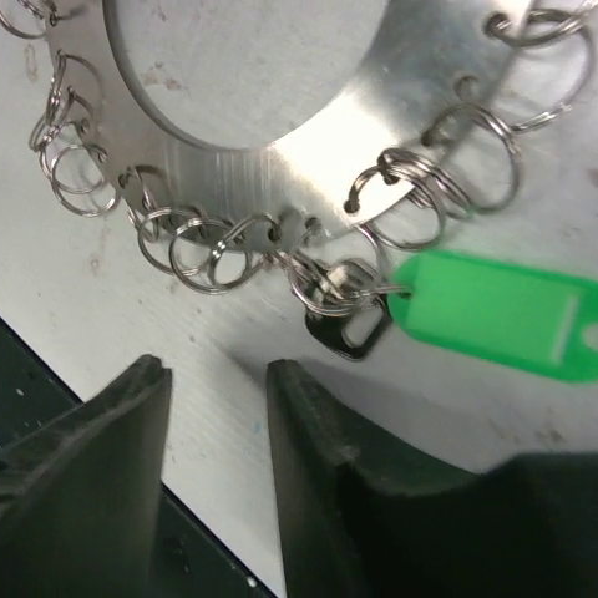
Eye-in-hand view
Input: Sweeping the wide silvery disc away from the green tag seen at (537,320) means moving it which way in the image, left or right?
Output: left
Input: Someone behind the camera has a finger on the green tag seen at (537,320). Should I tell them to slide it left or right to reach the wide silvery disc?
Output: left
